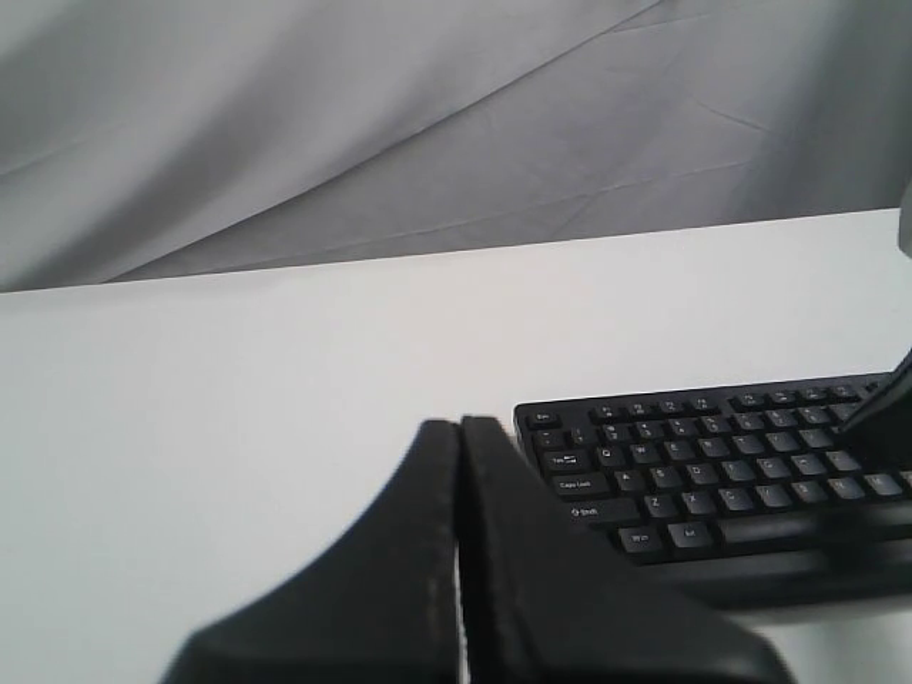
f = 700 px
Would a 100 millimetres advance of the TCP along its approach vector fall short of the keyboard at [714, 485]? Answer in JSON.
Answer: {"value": true}
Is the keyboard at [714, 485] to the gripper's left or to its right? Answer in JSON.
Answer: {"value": "right"}
